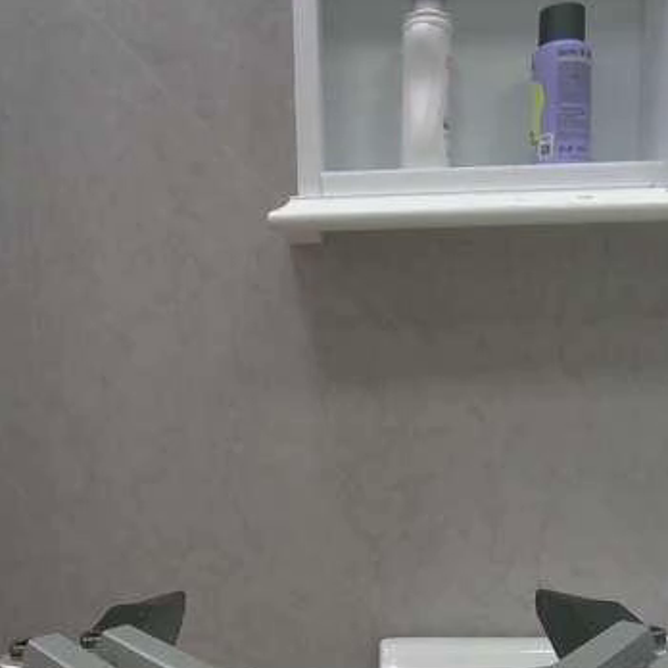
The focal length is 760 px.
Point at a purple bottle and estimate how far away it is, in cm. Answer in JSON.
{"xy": [561, 114], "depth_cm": 56.4}
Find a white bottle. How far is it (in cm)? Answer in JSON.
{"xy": [429, 23], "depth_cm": 56.5}
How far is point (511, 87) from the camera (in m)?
0.63
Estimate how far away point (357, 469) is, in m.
0.69
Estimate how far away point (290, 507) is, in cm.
70.4
